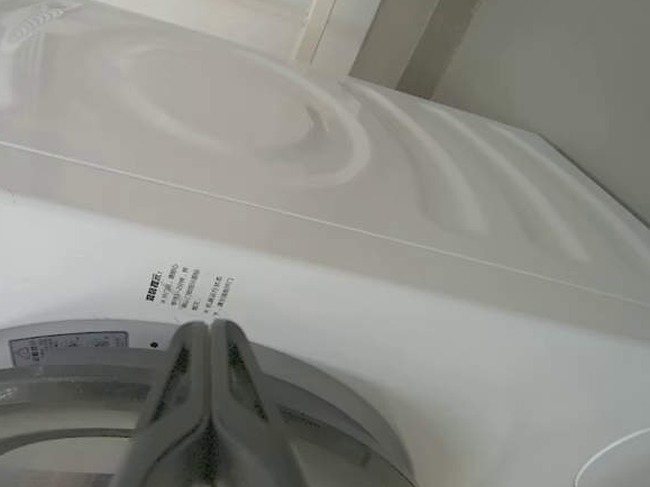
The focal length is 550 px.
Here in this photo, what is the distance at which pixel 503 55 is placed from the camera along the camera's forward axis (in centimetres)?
98.6

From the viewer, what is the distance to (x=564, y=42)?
85.7cm

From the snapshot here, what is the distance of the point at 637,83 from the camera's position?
729mm

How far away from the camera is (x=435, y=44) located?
111.8cm

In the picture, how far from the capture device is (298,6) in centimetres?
120.8

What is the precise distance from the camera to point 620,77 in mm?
755
